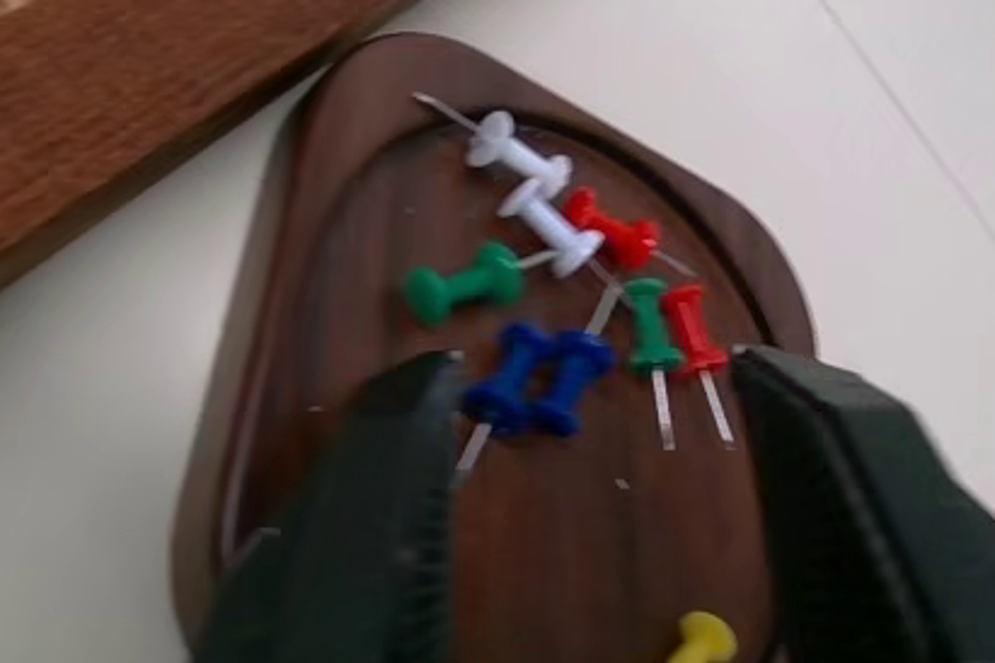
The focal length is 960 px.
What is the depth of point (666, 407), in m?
0.150
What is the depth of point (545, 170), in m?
0.142
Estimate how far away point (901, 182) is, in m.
0.241
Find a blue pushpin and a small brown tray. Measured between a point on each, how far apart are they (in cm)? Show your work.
Blue pushpin: at (495, 402), depth: about 12.5 cm
Small brown tray: at (596, 535), depth: about 13.1 cm
Offset across the image: about 2.3 cm
Depth offset = 13.1 - 12.5 = 0.6 cm
Distance = sqrt(offset across the image^2 + depth offset^2) = sqrt(2.3^2 + 0.6^2) = 2.4 cm
